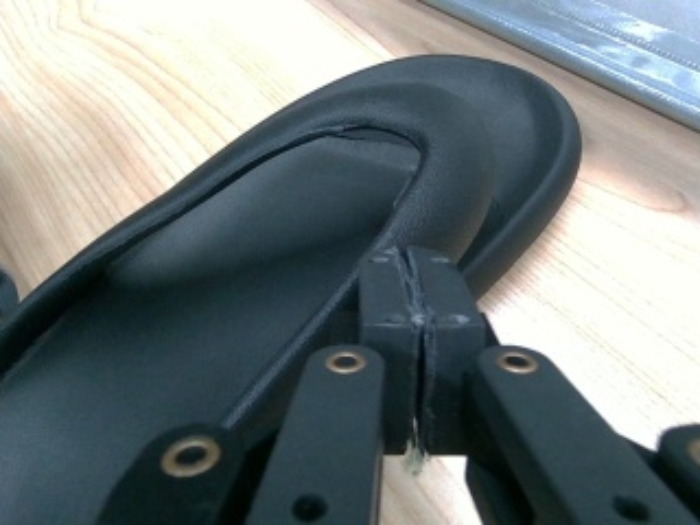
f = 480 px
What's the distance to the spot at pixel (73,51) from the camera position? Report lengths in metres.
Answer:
0.28 m.
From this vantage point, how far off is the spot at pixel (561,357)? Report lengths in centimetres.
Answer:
15 cm.
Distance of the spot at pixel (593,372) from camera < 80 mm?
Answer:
Nope.
